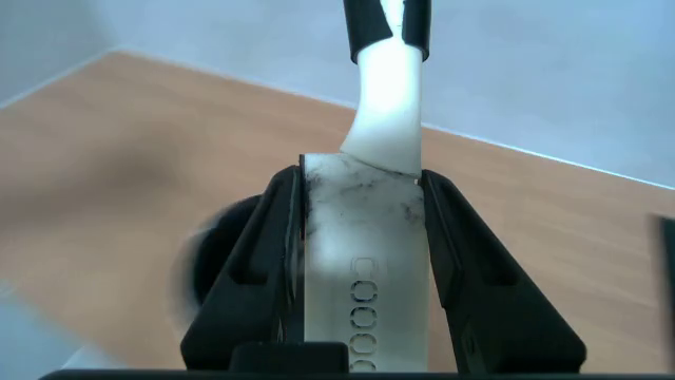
Question: Distance of the spot at pixel column 645, row 290 relative to the spot at pixel column 648, row 208 in cm? No need to be exact. Answer in JSON.
Answer: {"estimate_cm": 18}

Question: Distance of the spot at pixel column 32, row 171 relative to the spot at pixel column 111, row 88 in cm? No need to be exact. Answer in JSON.
Answer: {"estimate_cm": 32}

Question: Distance of the spot at pixel column 133, row 86 relative to the spot at pixel column 614, row 30 in cm? No need to be exact. Answer in JSON.
Answer: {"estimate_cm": 102}

Question: depth from camera for the spot at pixel column 645, row 290
Measure in cm. No need to be exact. Answer in JSON.
Answer: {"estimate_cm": 47}

Question: Which one's nearer, the spot at pixel column 133, row 86 or the spot at pixel column 614, row 30? Answer in JSON.
Answer: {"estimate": "spot at pixel column 614, row 30"}

